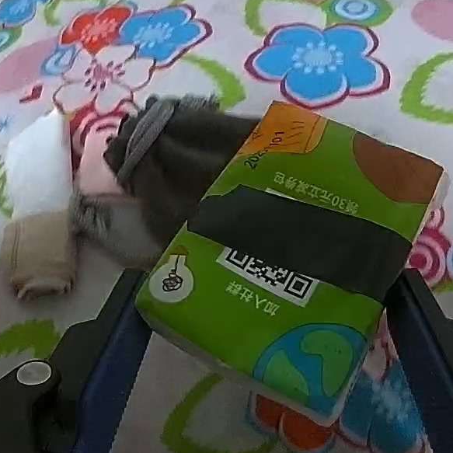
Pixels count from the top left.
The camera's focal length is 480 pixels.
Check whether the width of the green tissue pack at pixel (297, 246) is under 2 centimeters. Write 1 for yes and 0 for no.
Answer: 0
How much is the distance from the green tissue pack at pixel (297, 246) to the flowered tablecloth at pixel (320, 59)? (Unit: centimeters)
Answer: 17.6 centimeters.
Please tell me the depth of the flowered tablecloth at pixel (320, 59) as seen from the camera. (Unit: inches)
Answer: 10.4 inches.
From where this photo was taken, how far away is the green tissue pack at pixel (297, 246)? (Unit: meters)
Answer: 0.108 meters.
